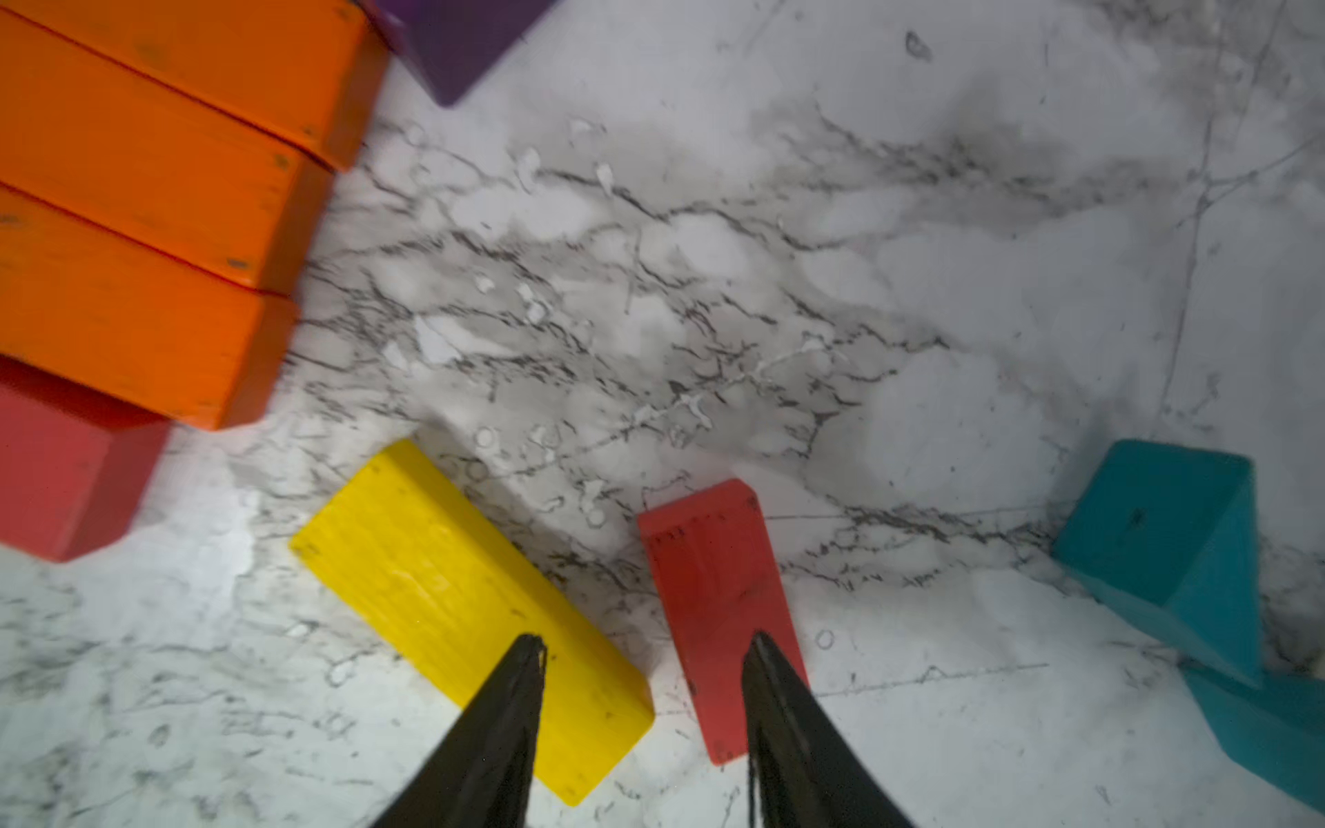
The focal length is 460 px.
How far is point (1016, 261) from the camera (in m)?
0.132
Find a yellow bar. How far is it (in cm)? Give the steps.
Pixel: (397, 544)
Edges: (344, 489), (618, 762)
Size in the image = sqrt((618 - 344)^2 + (762 - 489)^2) = 387 px
Actual size ≈ 8.8 cm
Distance = focal length * actual size / size in the image = 460 * 8.8 / 387 = 10.5 cm
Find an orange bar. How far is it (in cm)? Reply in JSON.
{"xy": [117, 317], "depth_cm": 9.4}
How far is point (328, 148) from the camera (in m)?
0.098
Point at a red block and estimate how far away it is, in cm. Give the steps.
Pixel: (706, 536)
Edges: (674, 638), (786, 603)
Size in the image = sqrt((786 - 674)^2 + (638 - 603)^2) = 117 px
Actual size ≈ 2.9 cm
Distance = focal length * actual size / size in the image = 460 * 2.9 / 117 = 11.4 cm
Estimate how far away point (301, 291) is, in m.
0.110
